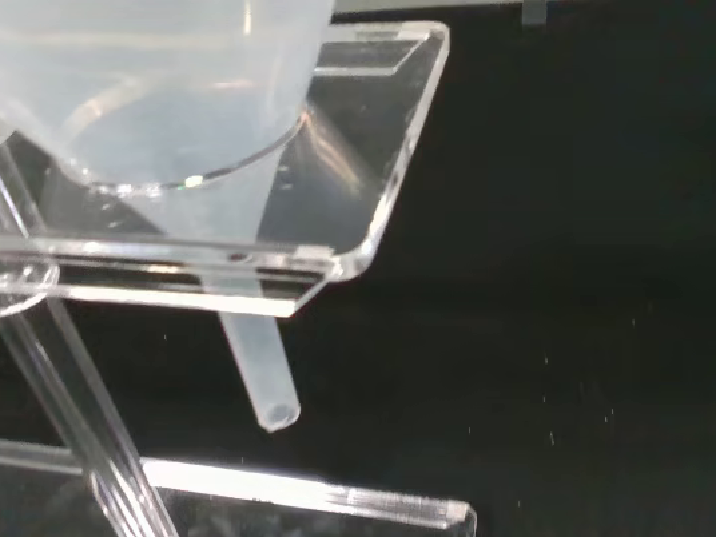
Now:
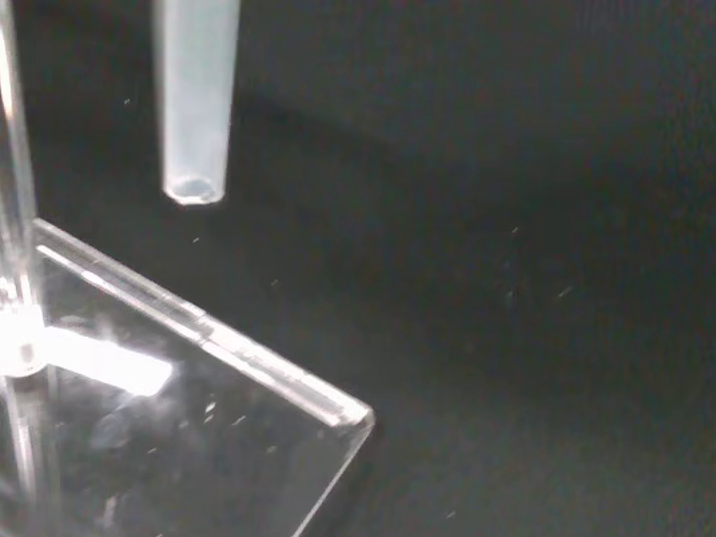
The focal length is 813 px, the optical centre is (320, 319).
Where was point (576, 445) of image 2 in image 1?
out of view
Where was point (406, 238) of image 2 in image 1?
[437, 412]
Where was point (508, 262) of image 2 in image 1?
[543, 411]
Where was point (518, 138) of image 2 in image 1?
[535, 266]
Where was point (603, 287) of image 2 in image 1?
[647, 414]
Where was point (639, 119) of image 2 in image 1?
[658, 206]
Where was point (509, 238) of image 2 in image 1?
[541, 383]
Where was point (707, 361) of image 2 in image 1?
out of view
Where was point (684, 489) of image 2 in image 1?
out of view
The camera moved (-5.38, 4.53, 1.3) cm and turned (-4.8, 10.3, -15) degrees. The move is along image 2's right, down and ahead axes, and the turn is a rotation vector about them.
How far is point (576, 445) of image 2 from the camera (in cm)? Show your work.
In image 1: out of view, so can't triangulate
Depth ≈ 26.5 cm
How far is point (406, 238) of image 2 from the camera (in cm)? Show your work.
In image 1: (437, 412)
Lens distortion: small
With the camera's turn undone = (437, 412) rotated by (4.8, -10.3, 15) degrees = (273, 351)
Parallax in x = 273 − 406 = -133 px
Pixels from centre = 273 − 320 = -47 px
Depth = (focal length × move right − pixels from centre × move ahead) / parallax = (813 × (-5.38) − (-47) × 1.3) / (-133) = (-4373.94 − (-61.1)) / (-133) = -4312.84 / (-133) = 32.4 cm
